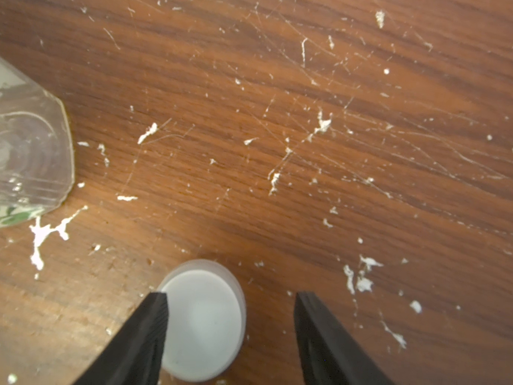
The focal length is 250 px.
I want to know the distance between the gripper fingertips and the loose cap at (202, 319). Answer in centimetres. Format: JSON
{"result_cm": 0.9}

